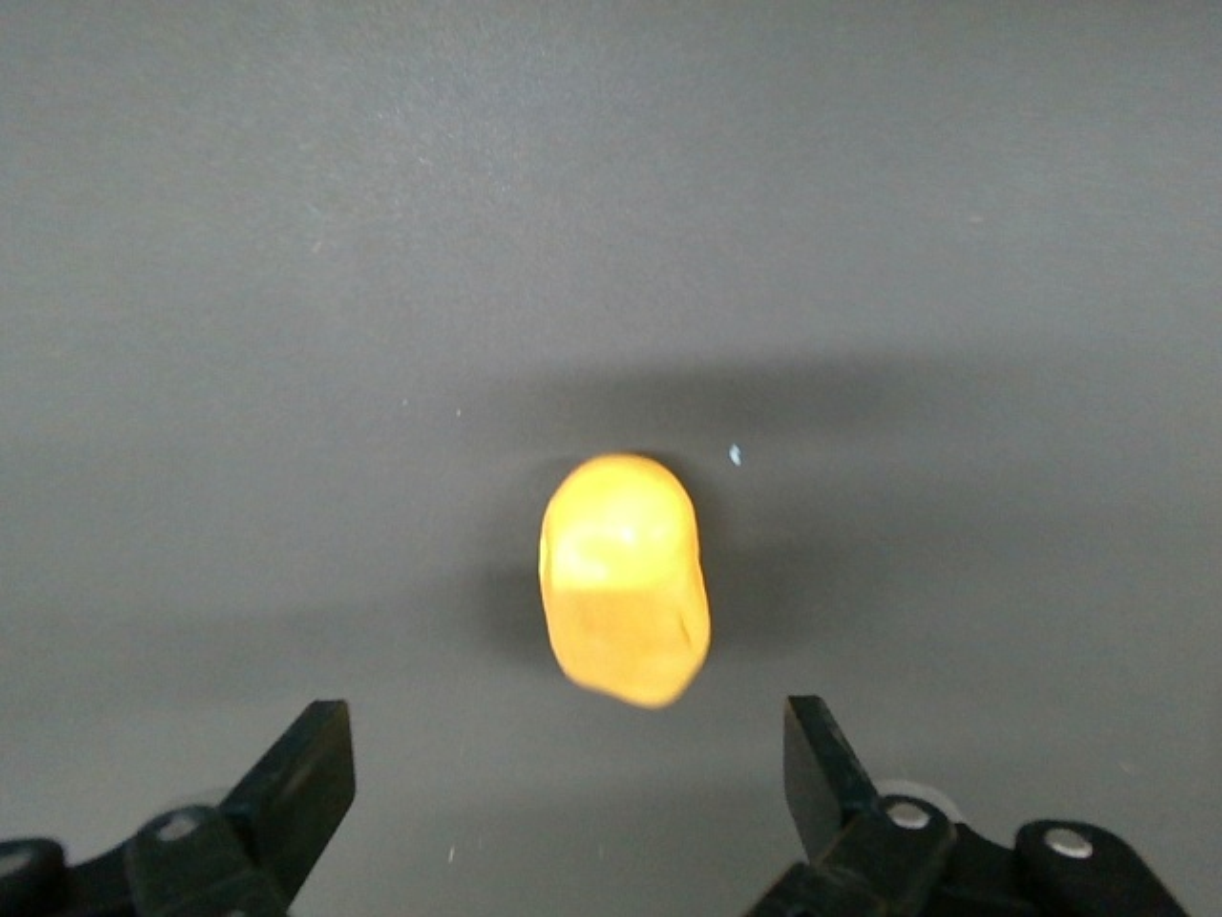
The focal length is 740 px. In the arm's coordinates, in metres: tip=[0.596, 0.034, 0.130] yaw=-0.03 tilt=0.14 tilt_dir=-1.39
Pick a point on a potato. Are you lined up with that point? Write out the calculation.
Potato: at (627, 579)
Where the gripper would land: (578, 591)
Gap right in the picture ≈ 0.017 m
Gap up in the picture ≈ 0.004 m
Picture right, in the arm's axes = (cos(yaw), sin(yaw)) = (cos(-0.03), sin(-0.03)) = (1.000, -0.030)
Picture up, in the arm's axes = (-sin(yaw), cos(yaw)) = (0.030, 1.000)
Move = gap right * picture right + gap up * picture up = 0.017 * (1.000, -0.030) + 0.004 * (0.030, 1.000) = (0.017, 0.003) m
Target = tip + move = (0.596, 0.034) + (0.017, 0.003) = (0.613, 0.037) m
Distance to move = sqrt(0.017^2 + 0.003^2) = 0.017 m
Lined up (within 0.02 m)? 0.017 < 0.02, so yes
